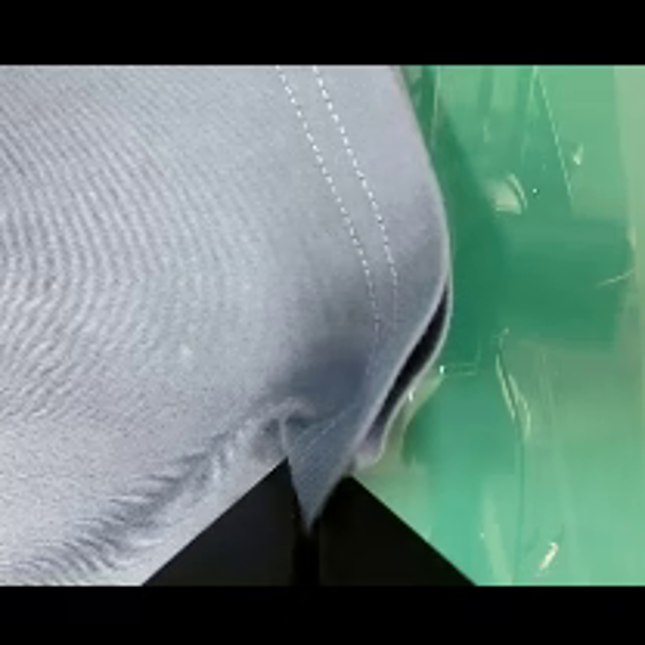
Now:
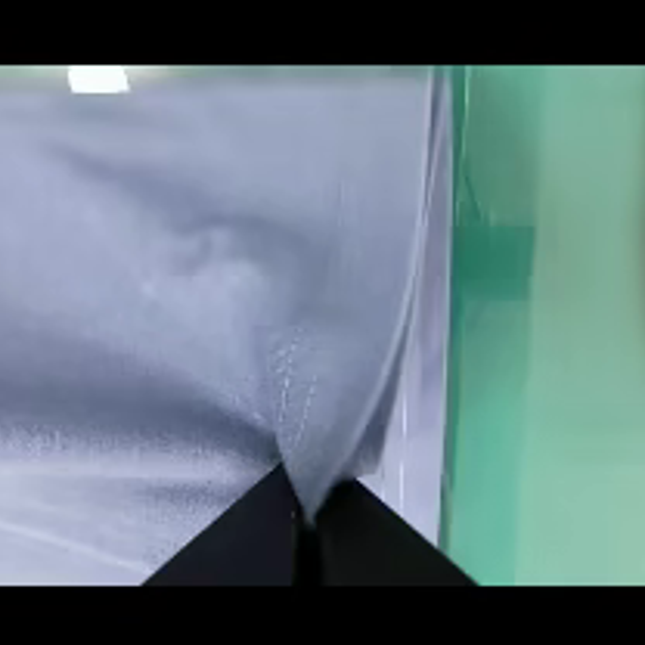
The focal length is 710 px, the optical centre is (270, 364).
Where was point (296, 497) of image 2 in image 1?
on the gripper
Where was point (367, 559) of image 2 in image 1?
on the gripper
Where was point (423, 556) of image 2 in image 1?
on the gripper
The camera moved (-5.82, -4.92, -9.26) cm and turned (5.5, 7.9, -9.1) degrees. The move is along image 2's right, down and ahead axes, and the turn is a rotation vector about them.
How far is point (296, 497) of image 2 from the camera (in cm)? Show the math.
Match in image 1: it moves with the camera, so can't triangulate
Depth by eye ≈ 14.2 cm
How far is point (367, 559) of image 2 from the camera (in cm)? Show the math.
Match in image 1: it moves with the camera, so can't triangulate
Depth by eye ≈ 11.1 cm
